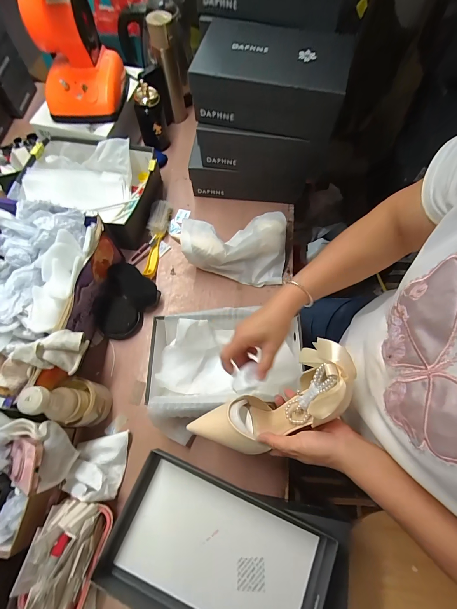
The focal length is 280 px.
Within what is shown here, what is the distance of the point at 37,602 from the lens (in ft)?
1.23

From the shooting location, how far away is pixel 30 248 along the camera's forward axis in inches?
21.67

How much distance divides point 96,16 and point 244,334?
1.04 m

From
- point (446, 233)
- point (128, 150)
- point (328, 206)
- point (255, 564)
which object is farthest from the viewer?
point (328, 206)

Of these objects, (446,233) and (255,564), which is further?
(255,564)

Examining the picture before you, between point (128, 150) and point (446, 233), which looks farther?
point (128, 150)

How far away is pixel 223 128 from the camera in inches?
25.21

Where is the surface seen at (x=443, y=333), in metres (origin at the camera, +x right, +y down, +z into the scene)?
(0.188, 0.027, 0.240)

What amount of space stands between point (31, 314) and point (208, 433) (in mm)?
388

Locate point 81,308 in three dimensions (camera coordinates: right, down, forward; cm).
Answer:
(-30.0, 1.3, 57.8)

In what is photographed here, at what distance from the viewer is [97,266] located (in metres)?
0.61

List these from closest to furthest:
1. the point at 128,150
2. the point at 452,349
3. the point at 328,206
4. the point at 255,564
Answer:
1. the point at 452,349
2. the point at 255,564
3. the point at 128,150
4. the point at 328,206

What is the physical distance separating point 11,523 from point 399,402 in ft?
1.93

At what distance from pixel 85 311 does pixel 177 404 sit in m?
0.28

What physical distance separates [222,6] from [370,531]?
3.690 ft

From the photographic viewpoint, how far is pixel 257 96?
56.8 centimetres

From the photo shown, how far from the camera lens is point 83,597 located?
41.2 cm

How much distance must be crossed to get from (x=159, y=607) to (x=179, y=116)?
3.788ft

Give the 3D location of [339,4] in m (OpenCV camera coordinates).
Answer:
(0.244, -0.651, 0.665)

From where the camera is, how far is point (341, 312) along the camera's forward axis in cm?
59.3

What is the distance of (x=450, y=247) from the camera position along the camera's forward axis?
25.0cm

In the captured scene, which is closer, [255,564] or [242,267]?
[255,564]

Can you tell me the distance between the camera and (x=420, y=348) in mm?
259
